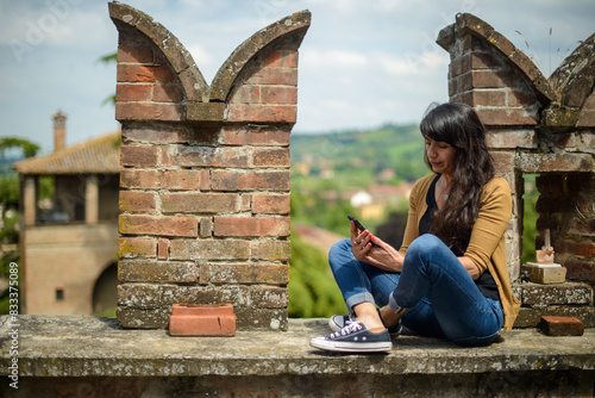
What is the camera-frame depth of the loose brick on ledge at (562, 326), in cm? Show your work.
Opposite edges: (539, 326), (583, 326)
True size across the line of sight ≈ 21.4 cm
Size in the image = 583 - 539 = 44 px
Focal length ≈ 530 px
Distance = focal length · true size / size in the image = 530 · 21.4 / 44 = 257.8 cm
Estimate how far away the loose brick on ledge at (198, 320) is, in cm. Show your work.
Opposite edges: (169, 320), (235, 320)
True size across the line of sight ≈ 30.5 cm
Size in the image = 235 - 169 = 66 px
Distance = focal length · true size / size in the image = 530 · 30.5 / 66 = 244.9 cm
